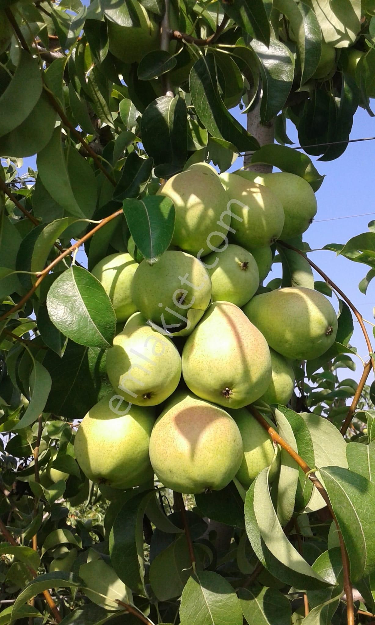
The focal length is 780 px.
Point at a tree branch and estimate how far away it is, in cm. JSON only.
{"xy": [57, 105], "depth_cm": 69.7}
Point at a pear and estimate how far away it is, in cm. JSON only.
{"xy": [227, 357], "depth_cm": 63.9}
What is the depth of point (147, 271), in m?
0.653
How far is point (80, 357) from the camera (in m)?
0.689
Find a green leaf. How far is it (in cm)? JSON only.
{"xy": [286, 471], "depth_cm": 65.4}
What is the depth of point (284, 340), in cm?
70.2
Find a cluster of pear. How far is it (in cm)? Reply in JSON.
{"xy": [205, 338], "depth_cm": 65.5}
